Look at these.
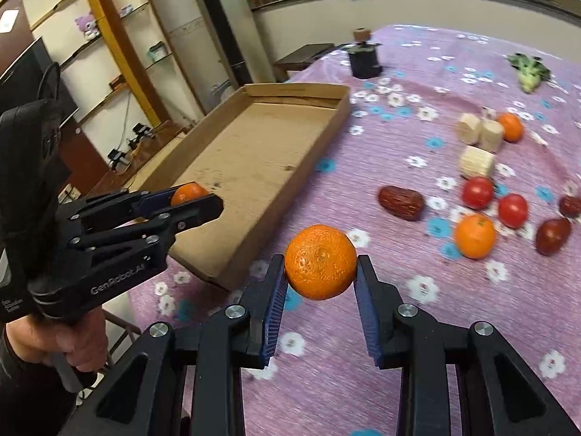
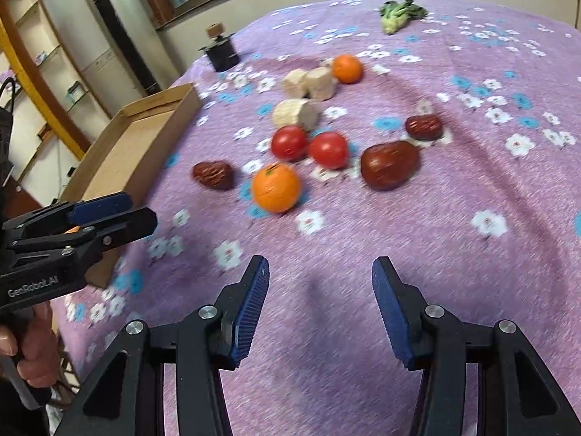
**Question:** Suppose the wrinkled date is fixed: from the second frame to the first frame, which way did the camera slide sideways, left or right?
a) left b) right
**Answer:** a)

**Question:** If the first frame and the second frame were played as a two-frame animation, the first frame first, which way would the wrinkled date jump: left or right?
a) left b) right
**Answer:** a)

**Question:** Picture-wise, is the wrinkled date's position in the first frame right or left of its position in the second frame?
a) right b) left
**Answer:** a)

